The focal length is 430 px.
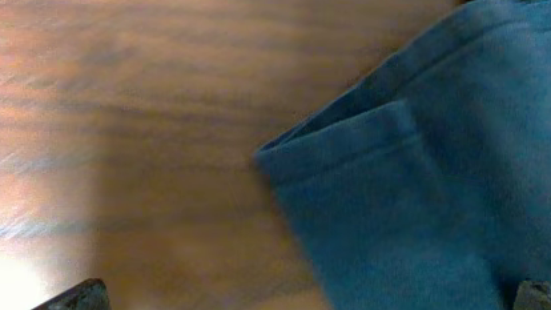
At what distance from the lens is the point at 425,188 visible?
5.39 inches

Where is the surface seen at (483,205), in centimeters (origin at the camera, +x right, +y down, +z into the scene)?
(6.8, 1.6, 13.5)

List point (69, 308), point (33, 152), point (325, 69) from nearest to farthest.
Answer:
1. point (69, 308)
2. point (33, 152)
3. point (325, 69)

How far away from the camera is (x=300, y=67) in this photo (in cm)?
14.1

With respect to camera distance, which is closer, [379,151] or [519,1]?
[379,151]

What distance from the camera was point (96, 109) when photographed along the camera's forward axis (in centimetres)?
12.5

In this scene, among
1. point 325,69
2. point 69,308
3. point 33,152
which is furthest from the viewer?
point 325,69

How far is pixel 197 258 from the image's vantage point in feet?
0.43

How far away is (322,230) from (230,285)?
33mm

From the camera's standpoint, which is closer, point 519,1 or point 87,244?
point 87,244

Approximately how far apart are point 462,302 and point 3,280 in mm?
134

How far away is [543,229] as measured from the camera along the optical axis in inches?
5.17

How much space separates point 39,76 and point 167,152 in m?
0.04

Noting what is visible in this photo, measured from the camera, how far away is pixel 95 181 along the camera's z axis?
125 mm

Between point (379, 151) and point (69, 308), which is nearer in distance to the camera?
point (69, 308)

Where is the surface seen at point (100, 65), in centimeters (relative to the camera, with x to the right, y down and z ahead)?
(-4.9, -2.5, 12.6)

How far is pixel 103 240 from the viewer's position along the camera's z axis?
0.12 metres

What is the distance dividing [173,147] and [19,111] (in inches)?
1.61

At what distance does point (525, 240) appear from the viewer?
133 millimetres

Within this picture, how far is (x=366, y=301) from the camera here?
0.14 meters

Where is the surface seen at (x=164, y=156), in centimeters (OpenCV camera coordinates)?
(-3.2, 0.0, 12.9)

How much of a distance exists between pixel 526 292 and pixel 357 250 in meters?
0.06
